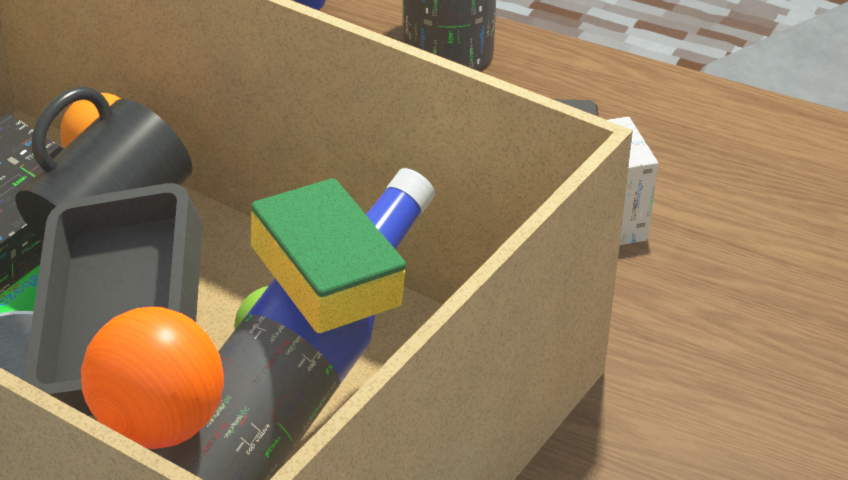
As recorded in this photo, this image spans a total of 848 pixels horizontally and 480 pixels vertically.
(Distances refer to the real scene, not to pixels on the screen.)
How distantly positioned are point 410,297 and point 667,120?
333 millimetres

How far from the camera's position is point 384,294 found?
0.995 m

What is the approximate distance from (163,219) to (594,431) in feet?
1.108

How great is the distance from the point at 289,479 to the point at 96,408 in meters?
0.166

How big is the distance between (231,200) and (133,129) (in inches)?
6.81

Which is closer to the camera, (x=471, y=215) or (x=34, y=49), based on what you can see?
(x=471, y=215)

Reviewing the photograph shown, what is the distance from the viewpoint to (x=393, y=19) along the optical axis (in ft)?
5.109

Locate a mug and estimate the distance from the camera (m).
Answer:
[100, 156], 1.147 m

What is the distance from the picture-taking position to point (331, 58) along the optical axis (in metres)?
1.160

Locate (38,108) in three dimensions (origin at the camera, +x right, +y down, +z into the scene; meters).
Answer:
(-0.338, -0.115, 1.408)

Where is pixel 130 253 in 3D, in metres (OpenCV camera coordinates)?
(-0.199, 0.009, 1.088)

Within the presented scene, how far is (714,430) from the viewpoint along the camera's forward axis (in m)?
1.143

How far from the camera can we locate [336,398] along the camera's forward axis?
115.9cm

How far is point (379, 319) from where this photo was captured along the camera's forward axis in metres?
1.224

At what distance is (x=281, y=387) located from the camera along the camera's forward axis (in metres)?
0.993

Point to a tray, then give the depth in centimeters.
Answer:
(108, 275), 108.0 centimeters

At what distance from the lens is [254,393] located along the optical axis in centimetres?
98.7

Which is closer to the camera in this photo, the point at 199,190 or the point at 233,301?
the point at 233,301

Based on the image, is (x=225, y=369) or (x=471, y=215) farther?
(x=471, y=215)
